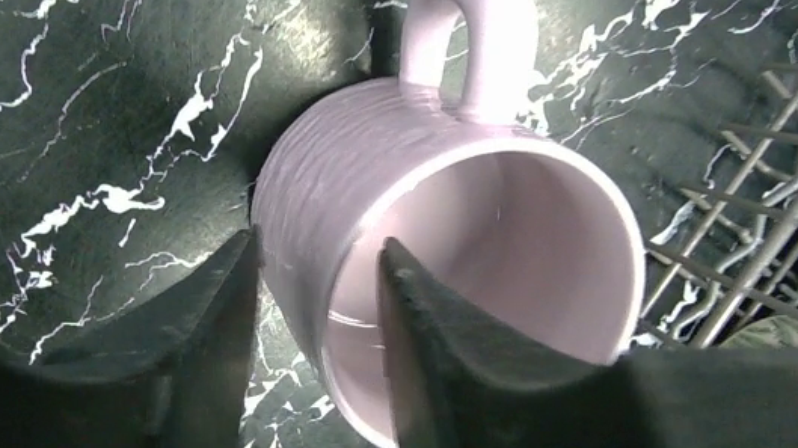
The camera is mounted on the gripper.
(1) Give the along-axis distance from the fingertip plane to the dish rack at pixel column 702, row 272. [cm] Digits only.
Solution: 5.0
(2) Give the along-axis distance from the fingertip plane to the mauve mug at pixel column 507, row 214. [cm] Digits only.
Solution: 4.2
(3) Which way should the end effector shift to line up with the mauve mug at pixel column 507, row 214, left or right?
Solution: right
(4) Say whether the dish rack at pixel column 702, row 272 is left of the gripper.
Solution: No
